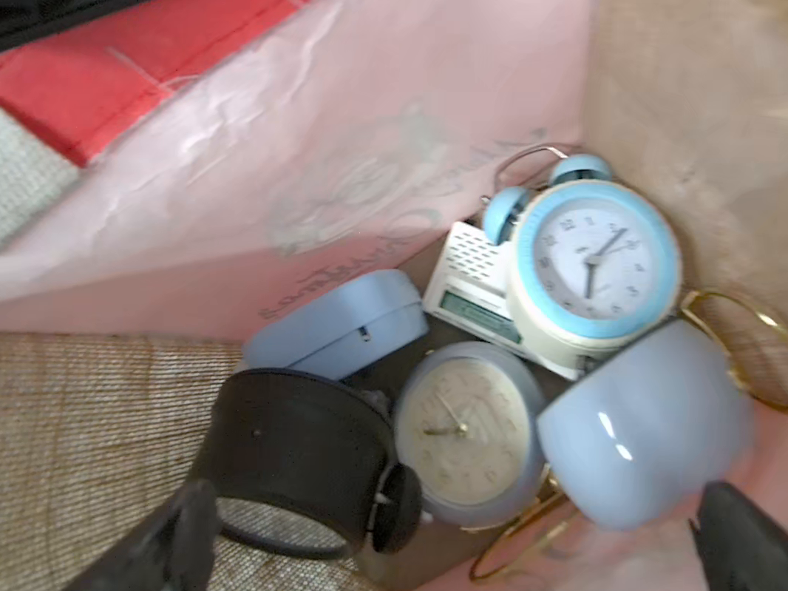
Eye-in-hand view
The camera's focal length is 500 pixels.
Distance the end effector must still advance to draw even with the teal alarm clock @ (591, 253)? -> About 15.0 centimetres
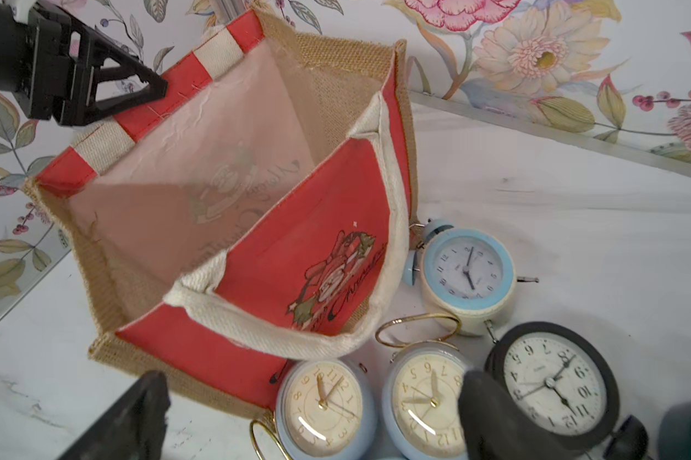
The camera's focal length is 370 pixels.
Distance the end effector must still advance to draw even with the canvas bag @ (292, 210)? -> About 12.1 centimetres
